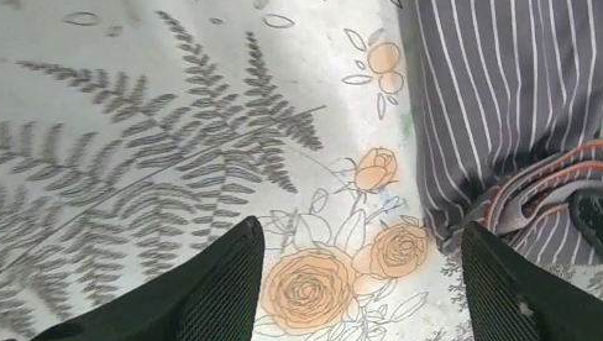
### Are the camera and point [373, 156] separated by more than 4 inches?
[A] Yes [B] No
A

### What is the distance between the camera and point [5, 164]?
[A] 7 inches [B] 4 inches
A

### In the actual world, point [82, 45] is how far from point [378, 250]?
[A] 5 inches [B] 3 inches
A

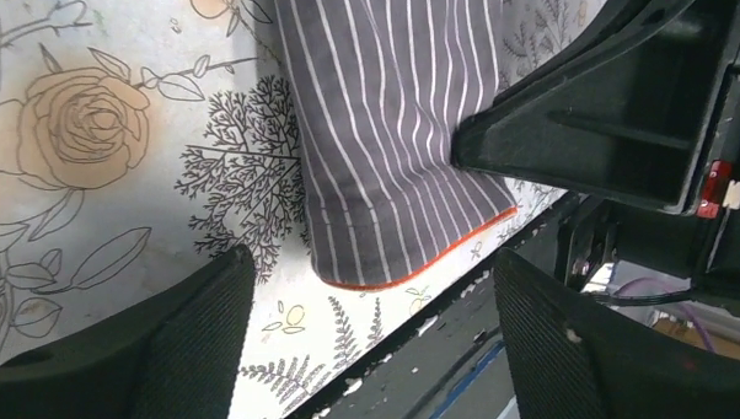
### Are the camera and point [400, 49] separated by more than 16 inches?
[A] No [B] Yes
A

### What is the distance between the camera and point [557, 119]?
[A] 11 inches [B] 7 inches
B

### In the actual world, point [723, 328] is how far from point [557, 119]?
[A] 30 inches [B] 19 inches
B

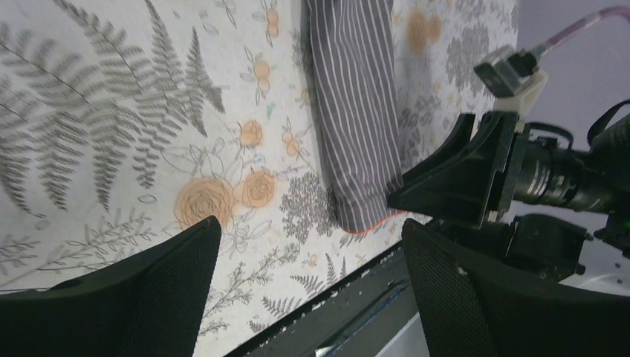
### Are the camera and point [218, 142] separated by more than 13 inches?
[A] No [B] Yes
A

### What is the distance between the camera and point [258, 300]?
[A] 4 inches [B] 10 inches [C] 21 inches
B

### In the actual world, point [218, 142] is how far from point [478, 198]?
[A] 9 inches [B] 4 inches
A

